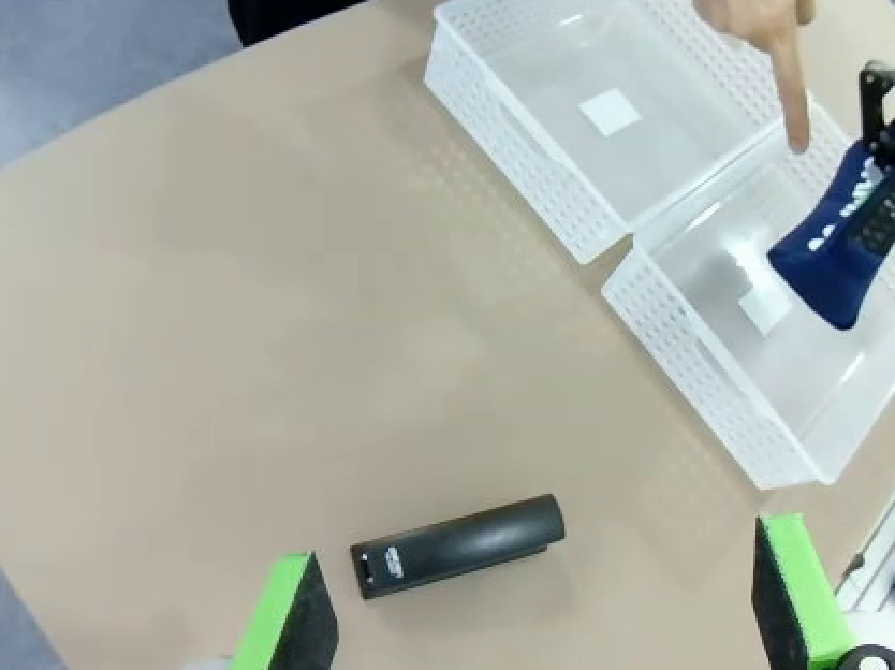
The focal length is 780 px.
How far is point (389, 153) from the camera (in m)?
0.55
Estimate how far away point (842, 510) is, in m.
0.56
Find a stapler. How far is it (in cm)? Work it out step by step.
Position in the image: (456, 544)
Opposite edges: (358, 573), (563, 518)
Size in the image = sqrt((563 - 358)**2 + (573 - 518)**2) = 212 px
Real size ~ 12.0 cm
Depth = focal length * real size / size in the image = 780 * 12.0 / 212 = 44.2 cm
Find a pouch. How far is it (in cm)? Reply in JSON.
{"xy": [842, 235], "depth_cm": 44.8}
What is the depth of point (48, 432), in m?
0.41
